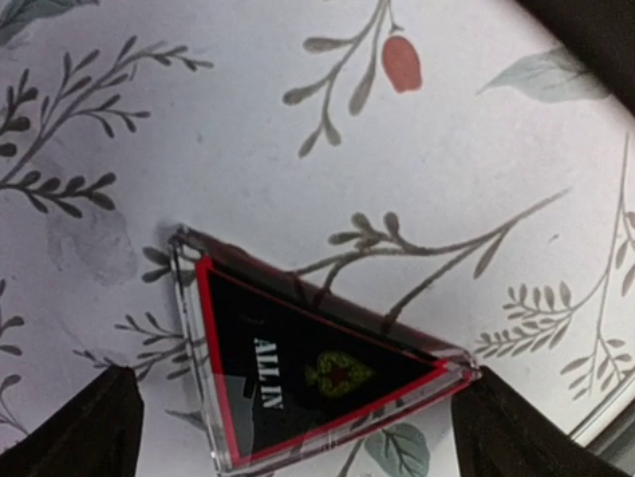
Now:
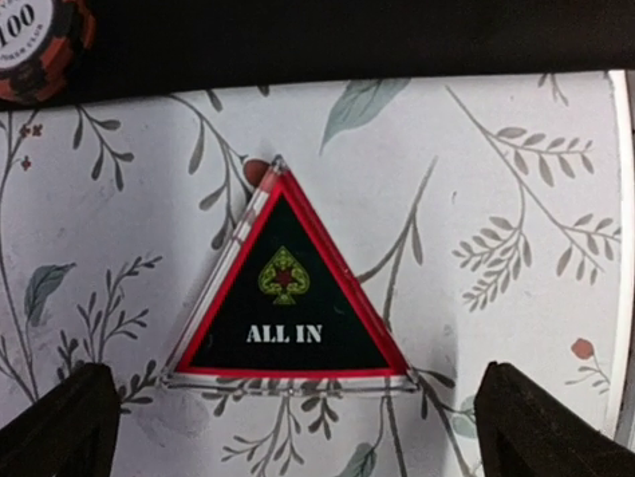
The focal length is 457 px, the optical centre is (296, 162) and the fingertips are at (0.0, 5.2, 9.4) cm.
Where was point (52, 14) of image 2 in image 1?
out of view
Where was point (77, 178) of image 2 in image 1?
out of view
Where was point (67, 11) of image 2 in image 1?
out of view
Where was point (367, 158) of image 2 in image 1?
[516, 137]
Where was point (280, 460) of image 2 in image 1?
[178, 365]
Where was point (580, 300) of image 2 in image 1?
[554, 406]
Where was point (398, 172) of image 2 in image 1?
[530, 174]
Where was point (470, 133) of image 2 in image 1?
[611, 192]
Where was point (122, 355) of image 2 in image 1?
[79, 145]
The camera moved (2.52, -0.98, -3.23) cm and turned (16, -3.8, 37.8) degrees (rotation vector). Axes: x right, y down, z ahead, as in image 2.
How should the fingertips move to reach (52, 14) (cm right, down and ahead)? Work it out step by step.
In image 1: out of view, so can't triangulate
Depth ≈ 10.5 cm
Right of the camera ≈ -6.4 cm
Down from the camera ≈ -3.9 cm
Offset = (right, down, depth) - fingertips = (-6.4, -3.9, 10.5) - (0.0, 5.2, 9.4) = (-6.4, -9.1, 1.1) cm
Would closing now pinch that exact spot? no
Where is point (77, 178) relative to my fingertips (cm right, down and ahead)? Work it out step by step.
In image 1: out of view, so can't triangulate
Depth ≈ 11.9 cm
Right of the camera ≈ -6.2 cm
Down from the camera ≈ 0.5 cm
Offset = (right, down, depth) - fingertips = (-6.2, 0.5, 11.9) - (0.0, 5.2, 9.4) = (-6.2, -4.7, 2.5) cm
Would closing now pinch that exact spot? no
